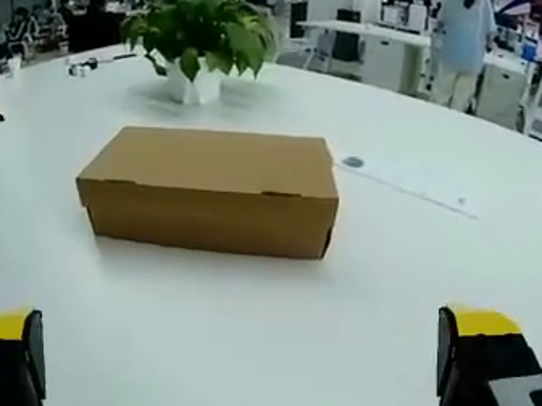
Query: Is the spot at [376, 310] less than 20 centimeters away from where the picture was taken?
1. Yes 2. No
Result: 2. No
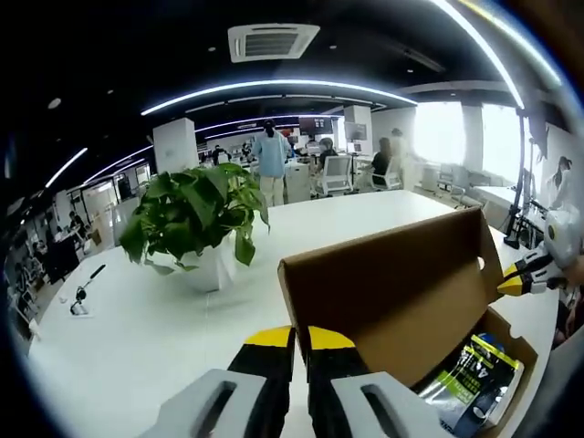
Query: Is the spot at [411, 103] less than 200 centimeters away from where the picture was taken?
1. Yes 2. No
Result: 2. No
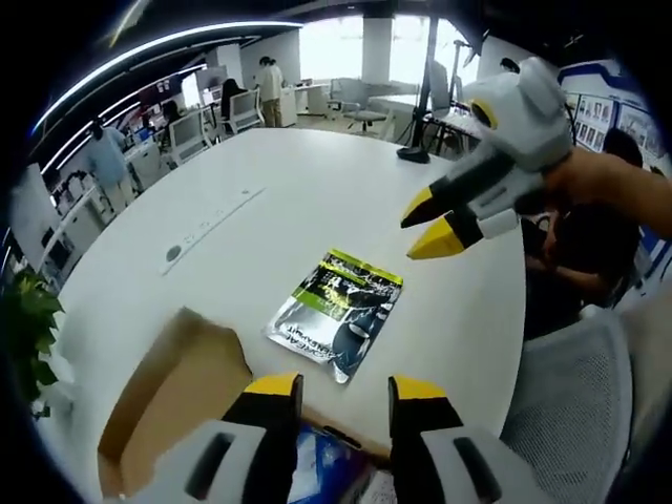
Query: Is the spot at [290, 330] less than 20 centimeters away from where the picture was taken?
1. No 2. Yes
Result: 1. No
